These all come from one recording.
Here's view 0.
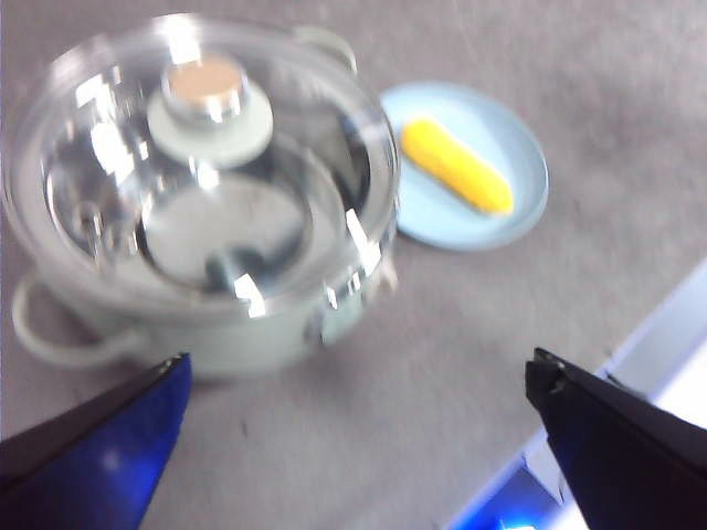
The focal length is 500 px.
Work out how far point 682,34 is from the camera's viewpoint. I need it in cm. Its depth is about 67.6 centimetres.
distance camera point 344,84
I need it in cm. I'd estimate 37.1 centimetres.
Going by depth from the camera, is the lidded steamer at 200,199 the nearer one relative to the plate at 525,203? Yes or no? Yes
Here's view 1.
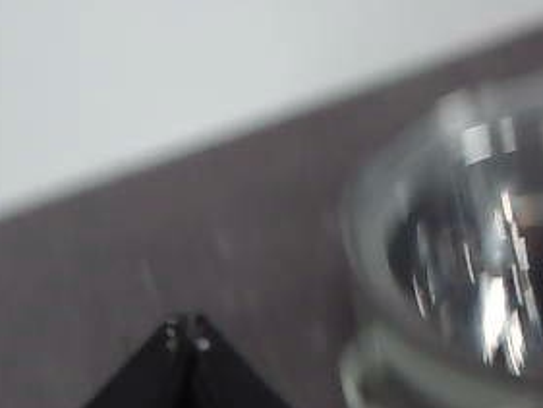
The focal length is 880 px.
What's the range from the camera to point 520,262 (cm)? Approximately 44.5 centimetres.
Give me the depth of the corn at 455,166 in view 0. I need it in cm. Approximately 47.9 centimetres.
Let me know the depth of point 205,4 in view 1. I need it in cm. Approximately 77.8 centimetres.
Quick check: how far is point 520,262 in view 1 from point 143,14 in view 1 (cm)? It's about 43.8 centimetres.
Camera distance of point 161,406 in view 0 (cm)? Depth: 9.2 centimetres.
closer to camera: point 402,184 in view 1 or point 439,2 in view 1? It looks like point 402,184 in view 1 is nearer.
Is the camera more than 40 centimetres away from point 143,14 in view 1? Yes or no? Yes
